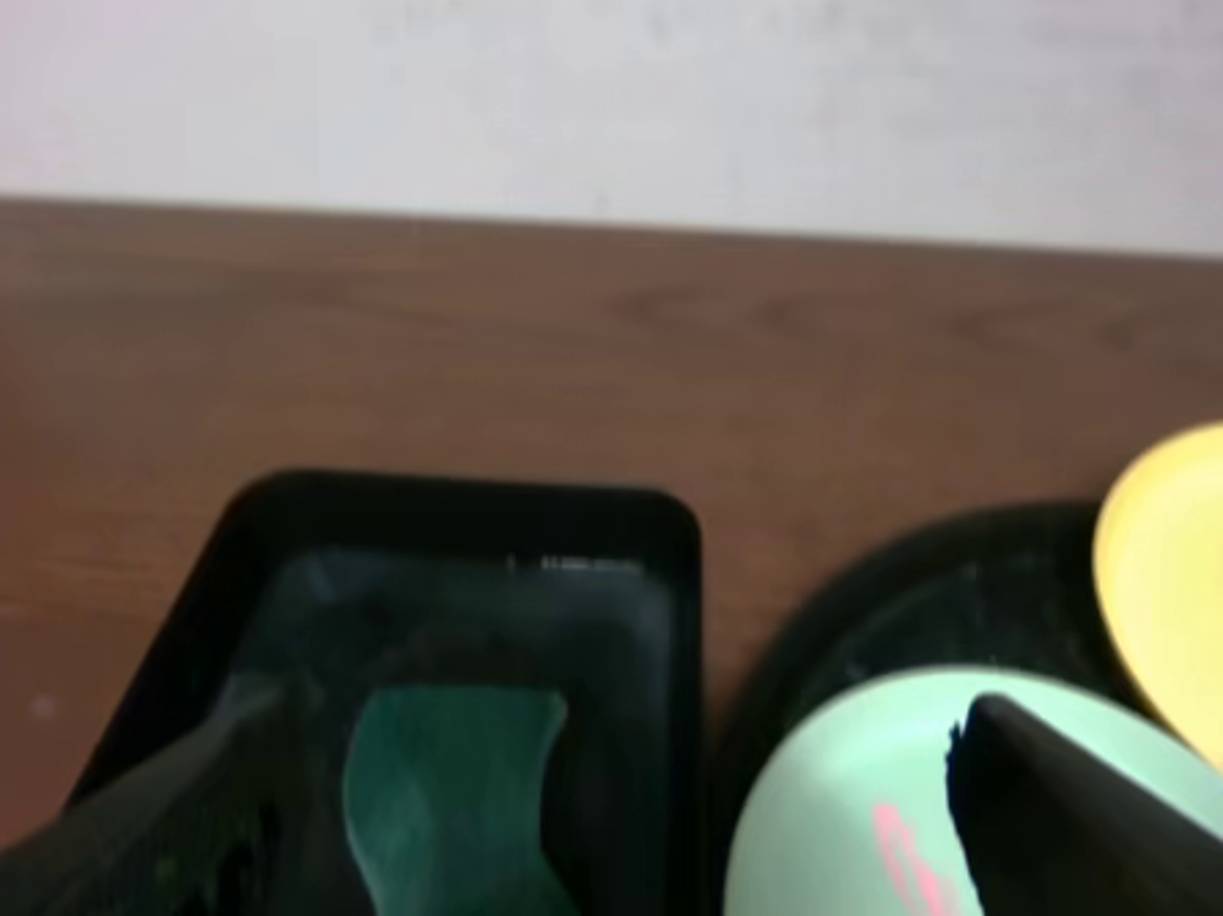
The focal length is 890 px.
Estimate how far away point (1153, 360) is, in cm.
50.5
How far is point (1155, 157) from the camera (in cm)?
56.1
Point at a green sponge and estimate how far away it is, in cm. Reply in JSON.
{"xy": [451, 741], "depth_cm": 28.3}
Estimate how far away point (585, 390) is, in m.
0.472
